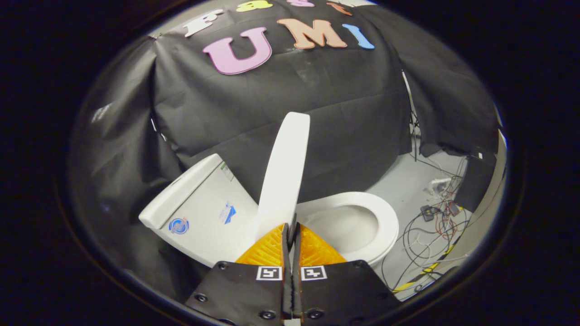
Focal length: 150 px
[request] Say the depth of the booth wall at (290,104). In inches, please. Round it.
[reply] 24in
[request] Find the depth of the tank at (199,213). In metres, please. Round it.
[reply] 0.28m
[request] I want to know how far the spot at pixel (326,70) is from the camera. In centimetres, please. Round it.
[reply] 55cm
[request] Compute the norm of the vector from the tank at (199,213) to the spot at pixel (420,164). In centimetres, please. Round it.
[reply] 140cm
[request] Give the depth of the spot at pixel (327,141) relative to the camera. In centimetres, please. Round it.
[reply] 71cm
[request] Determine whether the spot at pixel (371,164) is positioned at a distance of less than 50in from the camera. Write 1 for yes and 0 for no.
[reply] 1
